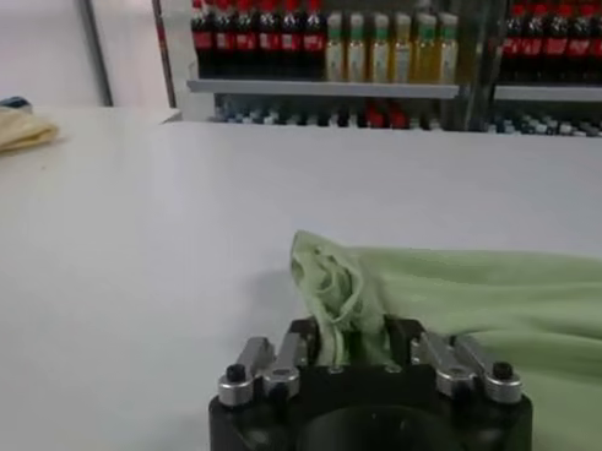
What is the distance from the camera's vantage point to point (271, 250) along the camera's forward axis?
1.025ft

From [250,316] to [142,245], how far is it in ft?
0.411

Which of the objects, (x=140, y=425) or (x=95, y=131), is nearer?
(x=140, y=425)

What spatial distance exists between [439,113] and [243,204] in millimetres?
1347

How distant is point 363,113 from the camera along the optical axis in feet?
5.025

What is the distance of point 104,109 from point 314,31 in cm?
81.8

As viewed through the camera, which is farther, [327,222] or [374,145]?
[374,145]

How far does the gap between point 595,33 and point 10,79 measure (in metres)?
2.481

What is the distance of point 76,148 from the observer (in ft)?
1.713

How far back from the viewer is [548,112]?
150.2 centimetres

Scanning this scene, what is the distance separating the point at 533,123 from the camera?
1363 mm

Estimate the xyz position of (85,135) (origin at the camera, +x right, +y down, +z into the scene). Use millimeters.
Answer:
(-289, -121, 567)

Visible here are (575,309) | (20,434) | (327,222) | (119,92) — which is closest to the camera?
(20,434)

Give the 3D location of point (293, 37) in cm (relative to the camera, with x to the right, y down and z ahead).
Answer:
(-2.1, -59.7, 129.5)

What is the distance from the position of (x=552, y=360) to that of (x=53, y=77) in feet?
7.901

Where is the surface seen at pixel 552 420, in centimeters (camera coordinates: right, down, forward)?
(13.1, 10.2, 19.8)

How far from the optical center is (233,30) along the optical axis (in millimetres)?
1309

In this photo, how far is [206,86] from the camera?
54.00 inches

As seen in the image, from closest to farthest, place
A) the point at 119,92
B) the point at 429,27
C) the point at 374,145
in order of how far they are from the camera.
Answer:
the point at 374,145, the point at 429,27, the point at 119,92

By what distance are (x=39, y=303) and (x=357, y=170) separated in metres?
0.312

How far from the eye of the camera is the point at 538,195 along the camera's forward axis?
38.8cm

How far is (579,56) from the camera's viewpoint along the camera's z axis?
47.85 inches
